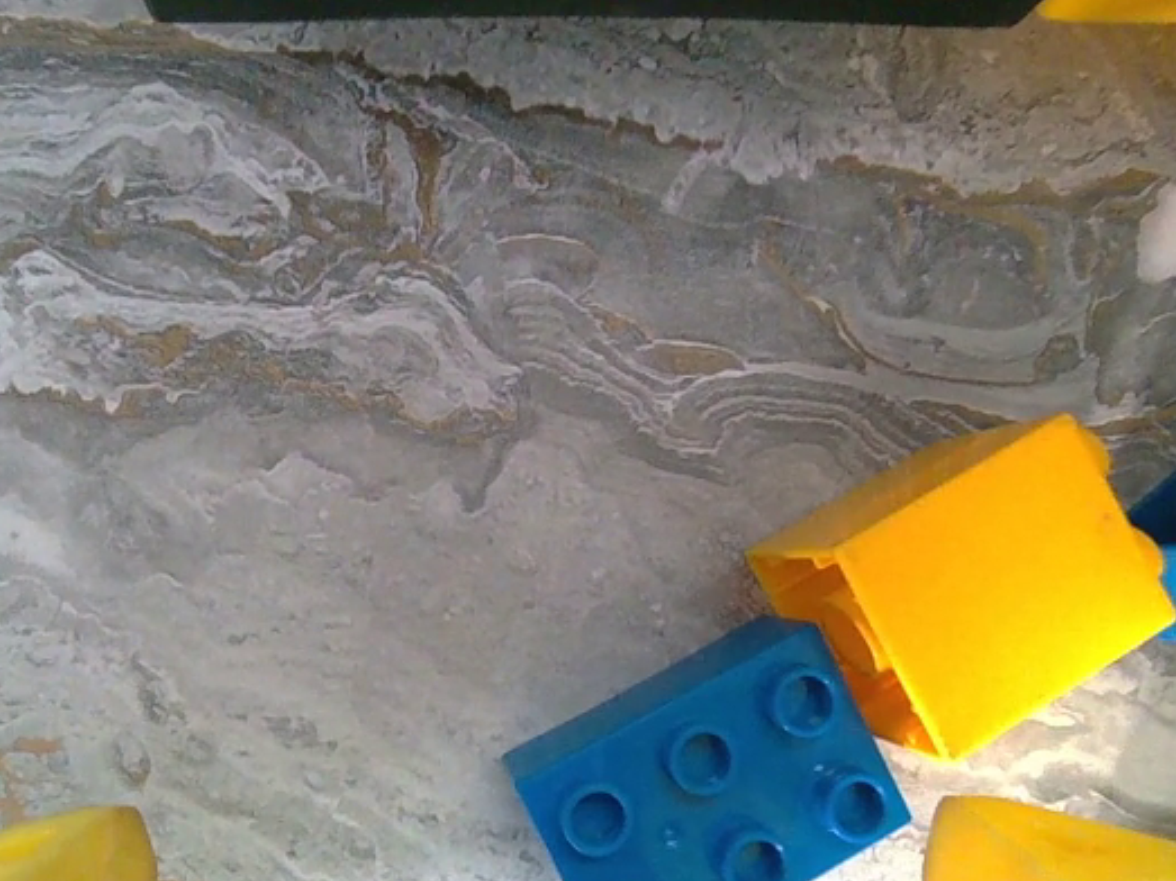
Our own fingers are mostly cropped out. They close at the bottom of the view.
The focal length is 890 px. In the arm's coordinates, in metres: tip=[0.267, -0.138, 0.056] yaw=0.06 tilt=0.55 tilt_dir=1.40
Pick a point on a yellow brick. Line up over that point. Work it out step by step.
Yellow brick: at (961, 578)
Going straight down, the gripper lands at: (506, 798)
Error right in the picture ≈ 0.058 m
Error up in the picture ≈ 0.030 m
Picture right, in the arm's axes = (cos(yaw), sin(yaw)) = (cos(0.06), sin(0.06)) = (0.998, 0.060)
Picture up, in the arm's axes = (-sin(yaw), cos(yaw)) = (-0.060, 0.998)
Move = error right · picture right + error up · picture up = 0.058 · (0.998, 0.060) + 0.030 · (-0.060, 0.998) = (0.056, 0.033) m
Target = tip + move = (0.267, -0.138) + (0.056, 0.033) = (0.323, -0.105) m
Length of the move = √(0.056² + 0.033²) = 0.065 m
Already lined up (within 0.02 m)? 0.065 ≥ 0.02, so no
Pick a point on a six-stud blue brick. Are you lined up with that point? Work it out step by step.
Six-stud blue brick: at (709, 794)
Going straight down, the gripper lands at: (506, 798)
Error right in the picture ≈ 0.028 m
Error up in the picture ≈ 0.000 m
Picture right, in the arm's axes = (cos(yaw), sin(yaw)) = (cos(0.06), sin(0.06)) = (0.998, 0.060)
Picture up, in the arm's axes = (-sin(yaw), cos(yaw)) = (-0.060, 0.998)
Move = error right · picture right + error up · picture up = 0.028 · (0.998, 0.060) + 0.000 · (-0.060, 0.998) = (0.028, 0.002) m
Target = tip + move = (0.267, -0.138) + (0.028, 0.002) = (0.295, -0.136) m
Length of the move = √(0.028² + 0.002²) = 0.028 m
Lined up (within 0.02 m)? 0.028 ≥ 0.02, so no
